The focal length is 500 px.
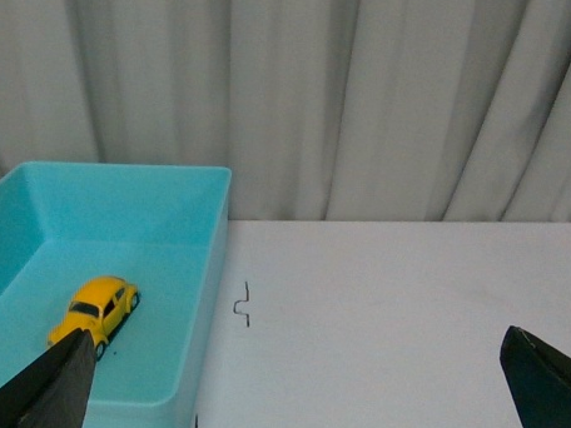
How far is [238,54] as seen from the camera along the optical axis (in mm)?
490

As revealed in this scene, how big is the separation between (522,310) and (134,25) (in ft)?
1.550

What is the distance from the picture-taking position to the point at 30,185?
513mm

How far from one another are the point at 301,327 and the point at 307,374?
0.192 ft

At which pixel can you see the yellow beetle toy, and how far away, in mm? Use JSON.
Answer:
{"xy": [94, 310], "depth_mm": 401}

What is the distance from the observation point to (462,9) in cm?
47.5

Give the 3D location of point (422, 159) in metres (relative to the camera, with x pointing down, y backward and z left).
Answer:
(-0.059, -0.564, -0.149)

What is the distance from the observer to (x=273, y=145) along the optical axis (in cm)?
55.1

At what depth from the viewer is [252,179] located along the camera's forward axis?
0.572m

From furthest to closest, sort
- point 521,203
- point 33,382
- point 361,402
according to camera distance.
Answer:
point 521,203 → point 361,402 → point 33,382

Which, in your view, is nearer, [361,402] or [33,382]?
[33,382]

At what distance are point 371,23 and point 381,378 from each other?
12.73 inches

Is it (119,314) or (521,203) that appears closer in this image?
(119,314)

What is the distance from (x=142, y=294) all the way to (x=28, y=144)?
0.694 ft

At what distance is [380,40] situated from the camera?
1.595 feet

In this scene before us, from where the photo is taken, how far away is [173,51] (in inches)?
19.26

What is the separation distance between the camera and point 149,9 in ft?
1.516

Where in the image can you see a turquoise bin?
[200,283]

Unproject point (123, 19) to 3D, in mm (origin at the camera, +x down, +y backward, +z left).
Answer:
(-185, -466, 154)
